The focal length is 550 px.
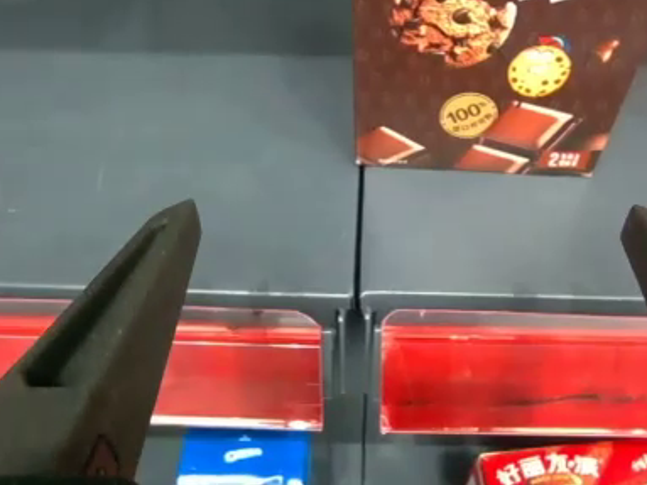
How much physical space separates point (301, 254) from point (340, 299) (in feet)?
0.074

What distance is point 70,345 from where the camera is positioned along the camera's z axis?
0.086 metres

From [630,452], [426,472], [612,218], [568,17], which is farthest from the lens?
[426,472]

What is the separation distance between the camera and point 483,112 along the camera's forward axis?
0.189 metres

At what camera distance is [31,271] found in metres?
0.197

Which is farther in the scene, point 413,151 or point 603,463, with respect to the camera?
point 603,463

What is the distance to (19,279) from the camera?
19.5cm

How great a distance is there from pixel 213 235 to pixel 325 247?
40 mm

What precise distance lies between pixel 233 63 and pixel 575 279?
17.6cm

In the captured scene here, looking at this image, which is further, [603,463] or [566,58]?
[603,463]

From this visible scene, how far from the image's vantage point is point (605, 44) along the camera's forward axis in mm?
164

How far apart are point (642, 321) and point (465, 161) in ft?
0.276

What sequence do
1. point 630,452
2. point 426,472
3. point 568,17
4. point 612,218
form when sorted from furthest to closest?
point 426,472
point 630,452
point 612,218
point 568,17

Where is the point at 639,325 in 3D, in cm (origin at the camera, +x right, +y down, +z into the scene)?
(10.1, 2.6, 16.6)

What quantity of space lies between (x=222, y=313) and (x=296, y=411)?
0.144ft

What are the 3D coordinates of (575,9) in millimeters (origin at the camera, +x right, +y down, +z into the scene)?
(75, -70, 157)

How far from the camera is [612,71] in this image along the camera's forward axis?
0.171 metres

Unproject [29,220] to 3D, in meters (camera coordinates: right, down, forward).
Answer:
(-0.106, -0.008, 0.211)

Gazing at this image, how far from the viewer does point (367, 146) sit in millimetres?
208

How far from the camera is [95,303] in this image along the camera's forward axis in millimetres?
92

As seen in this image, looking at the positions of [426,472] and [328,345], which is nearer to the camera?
[328,345]

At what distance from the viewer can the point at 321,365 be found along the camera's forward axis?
184 millimetres

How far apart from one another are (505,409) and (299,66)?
172mm
